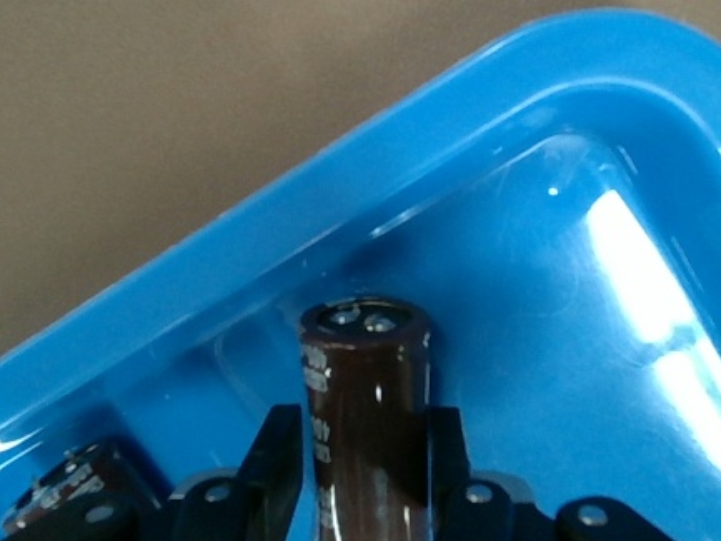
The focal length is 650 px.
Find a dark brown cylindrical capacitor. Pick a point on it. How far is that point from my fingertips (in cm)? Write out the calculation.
Where the fingertips would meet: at (362, 465), depth ≈ 16.4 cm
Dark brown cylindrical capacitor: at (362, 343), depth ≈ 13.1 cm
Forward = object depth - fingertip depth = 13.1 - 16.4 = -3.3 cm
Right of the fingertips ≈ 0.2 cm
Down from the fingertips ≈ -3.8 cm
Total distance = √(forward² + right² + down²) = √((-3.3)² + 0.2² + (-3.8)²) = 5.0 cm
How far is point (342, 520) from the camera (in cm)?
13.8
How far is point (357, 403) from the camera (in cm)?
13.2
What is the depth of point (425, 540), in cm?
14.5
